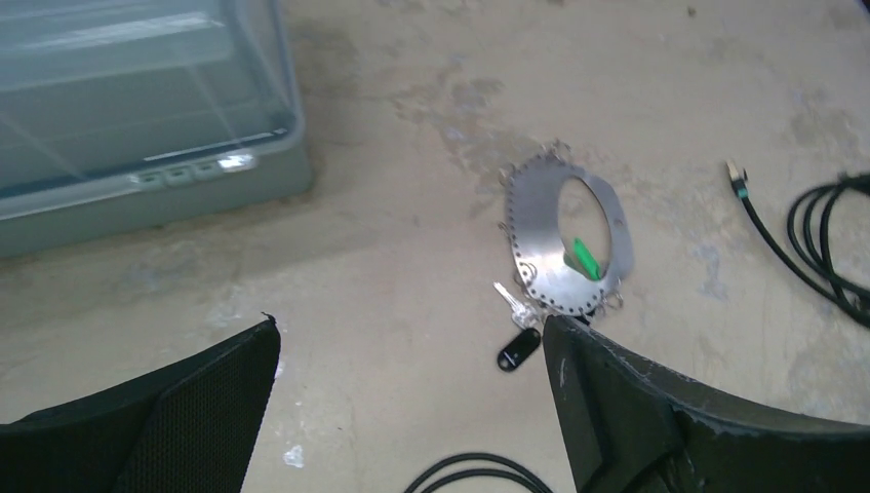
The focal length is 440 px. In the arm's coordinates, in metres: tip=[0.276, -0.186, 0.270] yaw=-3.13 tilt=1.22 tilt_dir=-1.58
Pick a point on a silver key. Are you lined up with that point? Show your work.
Silver key: pixel (523, 313)
Spot straight below the gripper: (416, 386)
Error right in the picture ≈ 0.099 m
Error up in the picture ≈ 0.065 m
Picture right, in the arm's axes = (cos(yaw), sin(yaw)) = (cos(-3.13), sin(-3.13)) = (-1.000, -0.012)
Picture up, in the arm's axes = (-sin(yaw), cos(yaw)) = (0.012, -1.000)
Move = error right × picture right + error up × picture up = 0.099 × (-1.000, -0.012) + 0.065 × (0.012, -1.000) = (-0.098, -0.066) m
New position = tip + move = (0.276, -0.186) + (-0.098, -0.066) = (0.178, -0.252) m
Length of the move = √((-0.098)² + (-0.066)²) = 0.118 m
Lined up (within 0.02 m)? 0.118 ≥ 0.02, so no
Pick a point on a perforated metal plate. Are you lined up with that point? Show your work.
Perforated metal plate: pixel (560, 287)
Spot straight below the gripper: (416, 386)
Error right in the picture ≈ 0.135 m
Error up in the picture ≈ 0.090 m
Picture right, in the arm's axes = (cos(yaw), sin(yaw)) = (cos(-3.13), sin(-3.13)) = (-1.000, -0.012)
Picture up, in the arm's axes = (-sin(yaw), cos(yaw)) = (0.012, -1.000)
Move = error right × picture right + error up × picture up = 0.135 × (-1.000, -0.012) + 0.090 × (0.012, -1.000) = (-0.134, -0.092) m
New position = tip + move = (0.276, -0.186) + (-0.134, -0.092) = (0.142, -0.278) m
Length of the move = √((-0.134)² + (-0.092)²) = 0.163 m
Lined up (within 0.02 m)? 0.163 ≥ 0.02, so no
